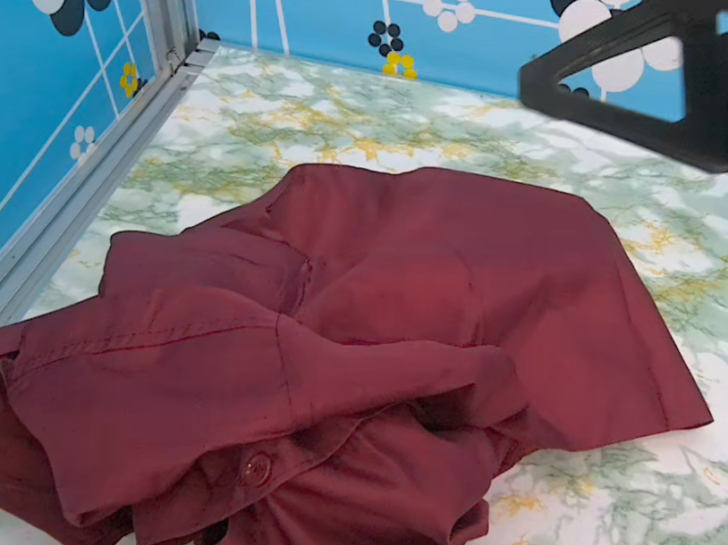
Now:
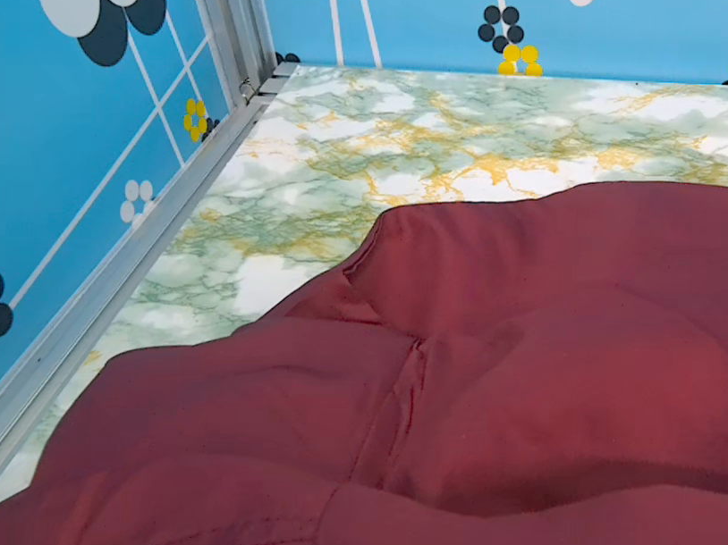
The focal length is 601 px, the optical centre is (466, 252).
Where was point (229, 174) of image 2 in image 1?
[166, 132]
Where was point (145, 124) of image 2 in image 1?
[92, 82]
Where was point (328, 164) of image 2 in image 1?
[244, 132]
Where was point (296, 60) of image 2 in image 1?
[217, 38]
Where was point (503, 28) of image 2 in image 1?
[387, 38]
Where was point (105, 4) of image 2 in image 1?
out of view
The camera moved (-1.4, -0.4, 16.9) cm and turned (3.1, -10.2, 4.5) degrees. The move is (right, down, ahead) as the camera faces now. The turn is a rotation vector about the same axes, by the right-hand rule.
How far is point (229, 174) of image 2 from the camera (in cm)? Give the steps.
In image 1: (166, 132)
Lens distortion: small, but non-square pixels can throw off triangulation
Depth ≈ 39.0 cm
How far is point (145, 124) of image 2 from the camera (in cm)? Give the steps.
In image 1: (92, 82)
Lens distortion: small, but non-square pixels can throw off triangulation
Depth ≈ 42.9 cm
